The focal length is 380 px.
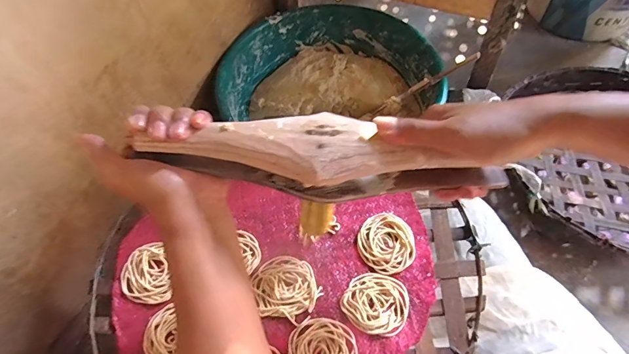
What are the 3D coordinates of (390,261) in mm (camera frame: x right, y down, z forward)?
(85, 94, 427)

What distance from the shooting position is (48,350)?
0.600 metres

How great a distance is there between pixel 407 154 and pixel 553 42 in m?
0.977

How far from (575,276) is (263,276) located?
569 mm

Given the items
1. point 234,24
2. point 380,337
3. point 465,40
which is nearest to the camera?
point 380,337

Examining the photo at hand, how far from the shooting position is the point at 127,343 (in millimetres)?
393

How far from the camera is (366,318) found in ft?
1.295

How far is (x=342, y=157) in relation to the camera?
0.959 feet

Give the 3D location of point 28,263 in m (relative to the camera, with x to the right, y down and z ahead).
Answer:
(-0.380, 0.115, 0.508)

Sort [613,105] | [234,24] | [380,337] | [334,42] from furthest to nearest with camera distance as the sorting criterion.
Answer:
[334,42]
[234,24]
[380,337]
[613,105]

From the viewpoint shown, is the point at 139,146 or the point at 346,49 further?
the point at 346,49

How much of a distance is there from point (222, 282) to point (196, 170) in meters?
0.095

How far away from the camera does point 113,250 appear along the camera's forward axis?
45.1 centimetres

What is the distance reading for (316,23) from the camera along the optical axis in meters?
0.886

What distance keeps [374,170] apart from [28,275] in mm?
501

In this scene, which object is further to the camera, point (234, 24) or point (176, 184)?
point (234, 24)

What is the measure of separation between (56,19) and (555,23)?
3.728 feet

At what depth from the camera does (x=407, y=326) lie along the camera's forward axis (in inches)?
15.39

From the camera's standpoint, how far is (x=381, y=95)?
0.811 metres

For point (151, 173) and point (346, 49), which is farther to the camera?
point (346, 49)

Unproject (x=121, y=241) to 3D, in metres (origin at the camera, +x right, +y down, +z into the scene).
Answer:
(-0.230, 0.077, 0.455)

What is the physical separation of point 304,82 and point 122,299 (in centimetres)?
55.0

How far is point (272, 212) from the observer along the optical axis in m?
0.471
